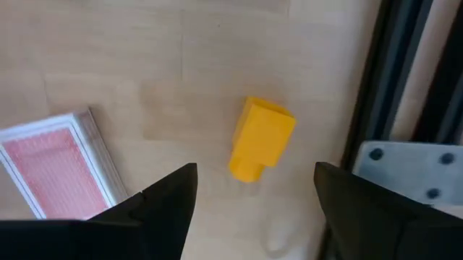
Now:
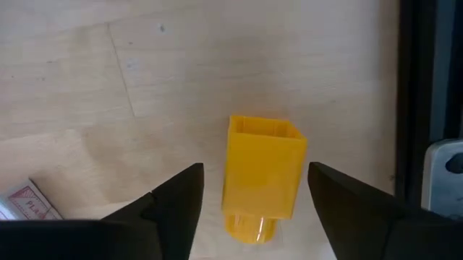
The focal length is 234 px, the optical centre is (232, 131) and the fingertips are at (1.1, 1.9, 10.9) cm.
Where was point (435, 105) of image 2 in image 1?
[372, 116]
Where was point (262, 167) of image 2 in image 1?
[266, 129]
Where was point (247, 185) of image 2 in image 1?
[254, 139]
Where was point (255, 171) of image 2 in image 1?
[261, 131]
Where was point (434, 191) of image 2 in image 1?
[360, 169]
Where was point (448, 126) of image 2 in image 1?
[376, 131]
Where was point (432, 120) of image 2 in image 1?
[369, 125]
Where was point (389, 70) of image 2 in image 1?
[353, 87]
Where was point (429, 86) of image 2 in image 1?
[372, 103]
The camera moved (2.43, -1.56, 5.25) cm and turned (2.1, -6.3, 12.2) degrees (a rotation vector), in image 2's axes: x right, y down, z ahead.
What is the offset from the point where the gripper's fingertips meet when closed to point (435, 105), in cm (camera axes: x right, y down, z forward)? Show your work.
Match in image 1: (372, 116)
Lens distortion: small
With the camera's turn undone = (372, 116) rotated by (-2.1, 6.3, -12.2) degrees = (403, 90)
Disparity in x = 403 − 435 = -32 px
Pixels from centre = 403 − 232 = 171 px
Depth = (focal length × move right − pixels from centre × move ahead) ÷ disparity = (234 × 2.43 − 171 × 5.25) ÷ (-32) = (568.62 − 897.75) ÷ (-32) = -329.13 ÷ (-32) = 10.3 cm
Right of the camera = (x − centre x) × depth ÷ focal length = (435 − 232) × 10.3 ÷ 234 = 8.9 cm
Down from the camera = (y − centre y) × depth ÷ focal length = (105 − 131) × 10.3 ÷ 234 = -1.1 cm
From the fingertips = (right, down, depth) − fingertips = (8.9, -1.1, 10.3) − (1.1, 1.9, 10.9) = (7.8, -3.0, -0.6) cm
If I closed now, would that point be between the fingertips? no
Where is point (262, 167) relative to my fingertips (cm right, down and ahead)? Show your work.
Match in image 1: (266, 129)
Lens distortion: small
With the camera's turn undone = (266, 129) rotated by (-2.1, 6.3, -12.2) degrees = (292, 128)
Disparity in y = 128 − 167 = -39 px
Pixels from centre = 128 − 131 = -3 px
Depth = (focal length × move down − pixels from centre × move ahead) ÷ disparity = (234 × (-1.56) − (-3) × 5.25) ÷ (-39) = (-365.04 − (-15.75)) ÷ (-39) = -349.29 ÷ (-39) = 9.0 cm
Right of the camera = (x − centre x) × depth ÷ focal length = (262 − 232) × 9.0 ÷ 234 = 1.2 cm
Down from the camera = (y − centre y) × depth ÷ focal length = (167 − 131) × 9.0 ÷ 234 = 1.4 cm
From the fingertips = (right, down, depth) − fingertips = (1.2, 1.4, 9.0) − (1.1, 1.9, 10.9) = (0.1, -0.5, -1.9) cm
If I closed now, would that point be between the fingertips? maybe
